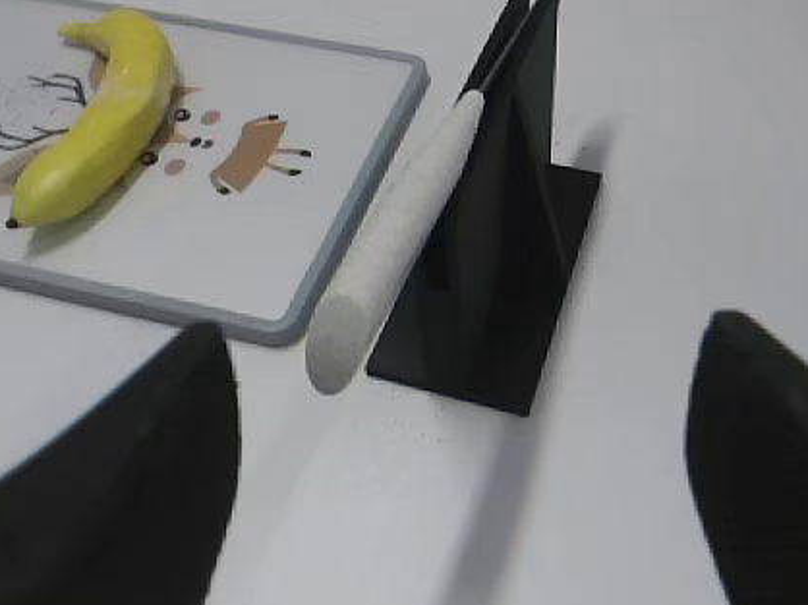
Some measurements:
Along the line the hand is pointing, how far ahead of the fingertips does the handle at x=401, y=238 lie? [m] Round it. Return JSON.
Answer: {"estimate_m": 0.17}
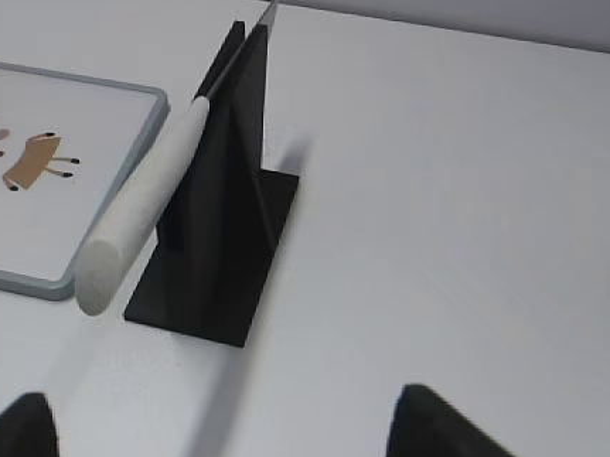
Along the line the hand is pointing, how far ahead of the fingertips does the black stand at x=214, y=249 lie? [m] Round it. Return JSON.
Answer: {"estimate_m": 0.29}
